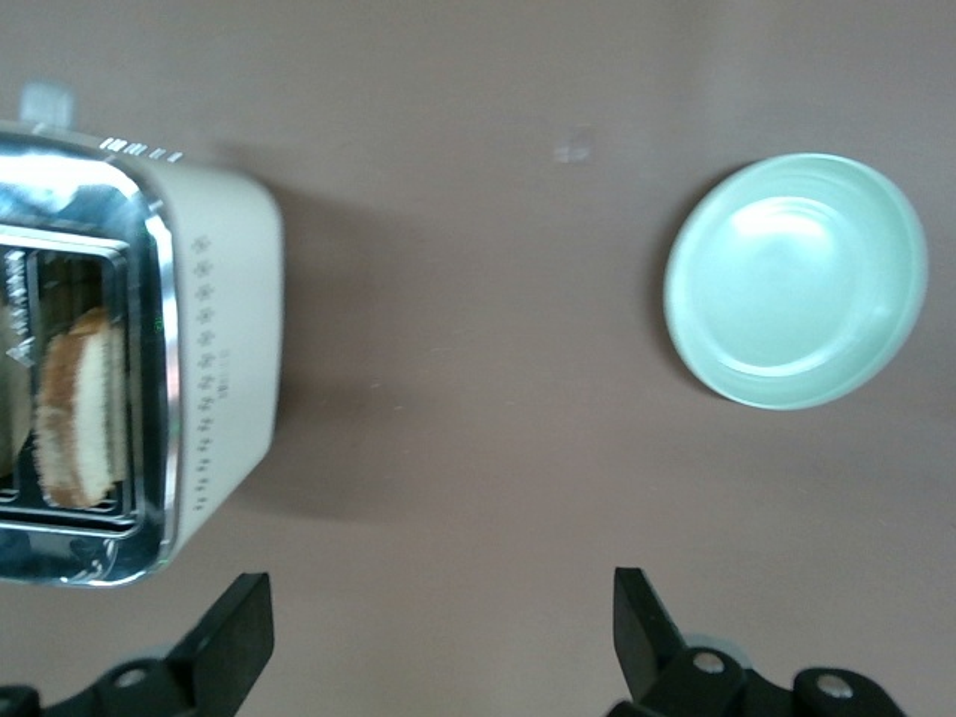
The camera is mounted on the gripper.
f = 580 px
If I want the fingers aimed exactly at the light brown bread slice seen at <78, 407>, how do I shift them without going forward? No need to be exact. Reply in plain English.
0.18 m to the left and 0.03 m up in the gripper's own frame.
